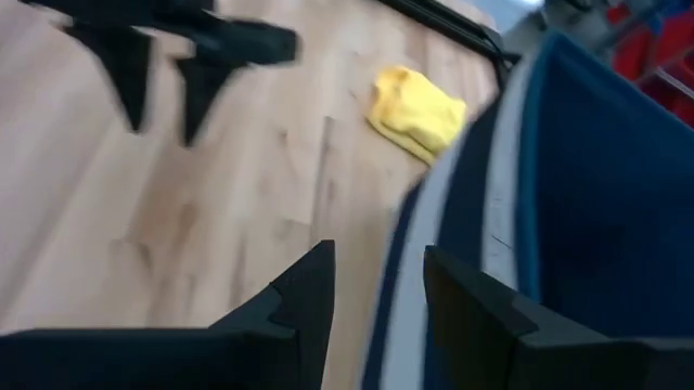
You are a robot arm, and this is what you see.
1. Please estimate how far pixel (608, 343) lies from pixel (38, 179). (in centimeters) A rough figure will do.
Approximately 40 centimeters.
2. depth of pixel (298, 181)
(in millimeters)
The camera is 416 millimeters from pixel (298, 181).
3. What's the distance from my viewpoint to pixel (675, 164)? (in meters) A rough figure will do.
Pixel (675, 164) sits about 0.32 meters away.
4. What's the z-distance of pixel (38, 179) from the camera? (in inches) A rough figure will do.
Its depth is about 12 inches.
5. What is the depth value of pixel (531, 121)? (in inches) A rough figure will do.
Pixel (531, 121) sits about 8 inches away.
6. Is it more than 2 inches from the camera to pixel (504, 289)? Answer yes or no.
Yes.
